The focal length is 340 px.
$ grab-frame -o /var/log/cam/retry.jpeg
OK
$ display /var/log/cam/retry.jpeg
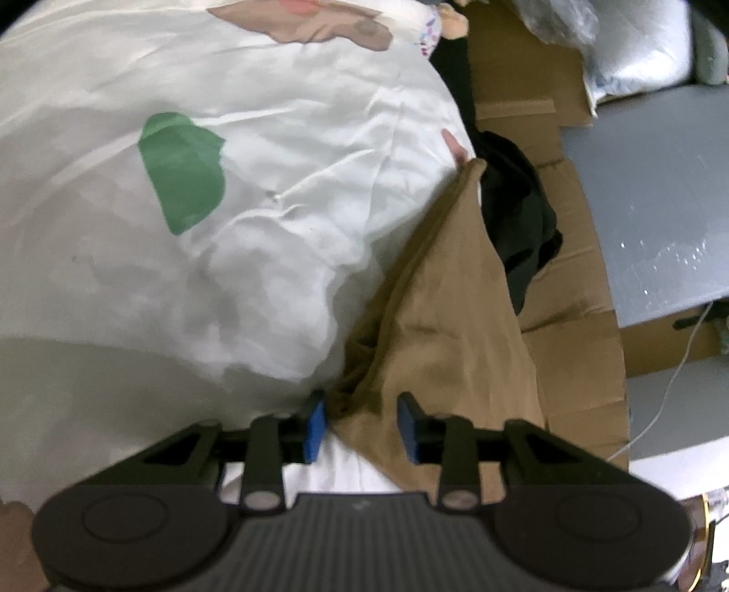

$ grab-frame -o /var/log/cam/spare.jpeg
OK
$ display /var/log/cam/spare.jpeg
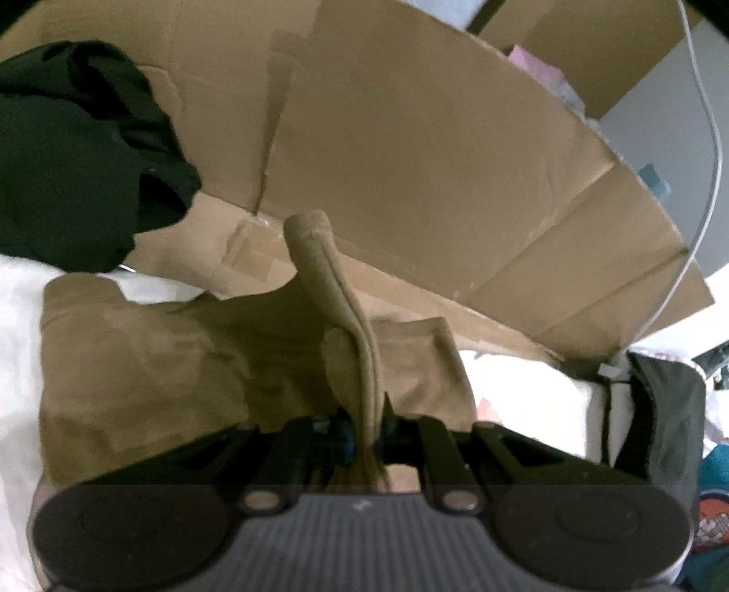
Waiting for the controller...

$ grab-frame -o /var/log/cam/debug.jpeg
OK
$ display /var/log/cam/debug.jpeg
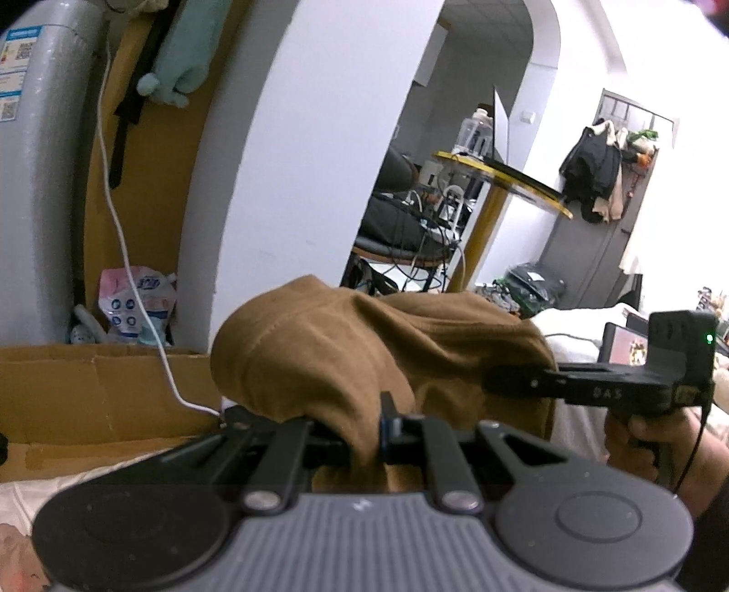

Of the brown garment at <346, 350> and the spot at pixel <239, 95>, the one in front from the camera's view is the brown garment at <346, 350>.
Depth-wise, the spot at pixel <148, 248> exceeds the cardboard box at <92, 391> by 0.228 metres.
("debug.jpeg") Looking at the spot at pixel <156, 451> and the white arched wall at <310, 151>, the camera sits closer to the white arched wall at <310, 151>.
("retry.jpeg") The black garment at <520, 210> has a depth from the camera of 0.432 metres.
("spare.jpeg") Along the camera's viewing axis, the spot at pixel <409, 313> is 0.309 metres out.
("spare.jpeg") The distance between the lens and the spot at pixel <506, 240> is 0.253 metres.
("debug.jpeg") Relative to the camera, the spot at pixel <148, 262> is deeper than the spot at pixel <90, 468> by 0.234 metres.
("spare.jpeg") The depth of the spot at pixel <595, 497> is 0.050 metres.
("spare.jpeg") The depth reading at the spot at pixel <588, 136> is 0.153 metres.
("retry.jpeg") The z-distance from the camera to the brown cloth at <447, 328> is 0.279 metres.
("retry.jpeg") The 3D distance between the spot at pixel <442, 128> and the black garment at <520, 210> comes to 0.205 metres.
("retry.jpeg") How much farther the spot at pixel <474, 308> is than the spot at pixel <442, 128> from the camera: 0.057 metres.
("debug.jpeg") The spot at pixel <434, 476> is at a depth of 0.067 metres.
